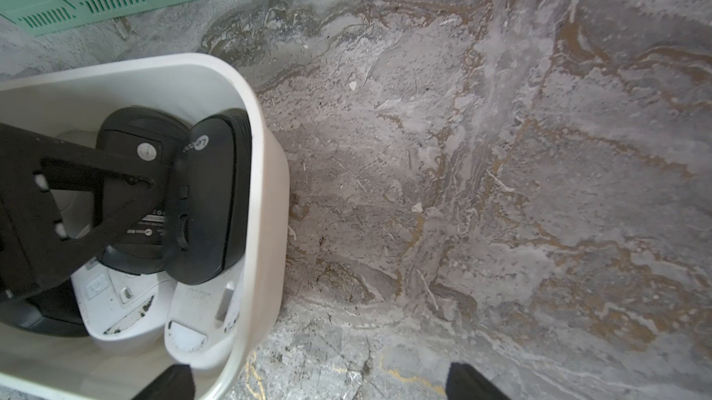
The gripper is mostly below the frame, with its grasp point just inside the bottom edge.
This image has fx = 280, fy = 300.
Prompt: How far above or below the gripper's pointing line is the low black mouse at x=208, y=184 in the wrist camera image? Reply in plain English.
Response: Approximately 3.4 cm up.

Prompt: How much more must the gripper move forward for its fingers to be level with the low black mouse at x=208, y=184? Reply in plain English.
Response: 8.3 cm.

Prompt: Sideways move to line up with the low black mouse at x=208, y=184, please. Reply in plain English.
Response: Looks like 6.4 cm to the left.

